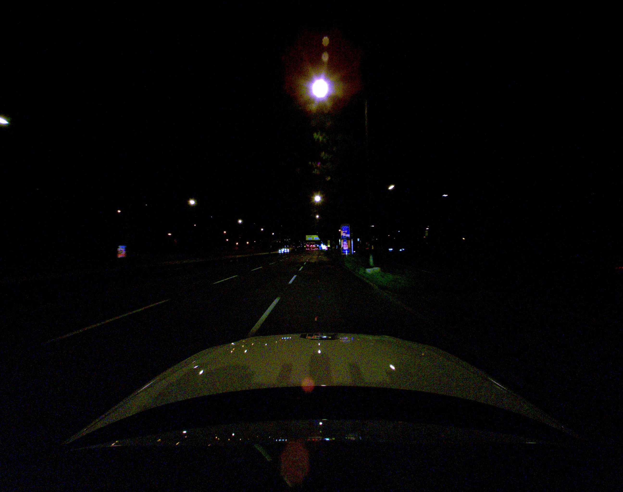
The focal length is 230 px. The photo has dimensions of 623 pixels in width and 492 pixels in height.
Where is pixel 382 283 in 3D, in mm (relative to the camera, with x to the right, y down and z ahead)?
(2548, 1452, 8898)

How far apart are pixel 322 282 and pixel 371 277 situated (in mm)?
2217

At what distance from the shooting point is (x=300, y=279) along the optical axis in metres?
10.8

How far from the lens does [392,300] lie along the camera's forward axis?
21.3ft

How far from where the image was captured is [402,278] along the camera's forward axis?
8.79m

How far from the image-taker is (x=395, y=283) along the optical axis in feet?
27.4

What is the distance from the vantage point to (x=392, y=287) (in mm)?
8196

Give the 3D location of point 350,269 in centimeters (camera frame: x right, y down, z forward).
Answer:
(226, 159, 1508)

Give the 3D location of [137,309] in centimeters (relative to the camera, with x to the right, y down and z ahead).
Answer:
(-430, 155, 562)

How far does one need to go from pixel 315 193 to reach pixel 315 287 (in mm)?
10414

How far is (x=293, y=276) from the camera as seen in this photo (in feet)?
39.9

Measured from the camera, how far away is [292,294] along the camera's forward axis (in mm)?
7424

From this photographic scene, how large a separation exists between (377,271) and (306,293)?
12.0 ft

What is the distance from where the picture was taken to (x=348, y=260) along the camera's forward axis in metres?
20.3

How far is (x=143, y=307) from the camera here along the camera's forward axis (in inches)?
228

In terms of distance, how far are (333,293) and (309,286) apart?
5.30 feet
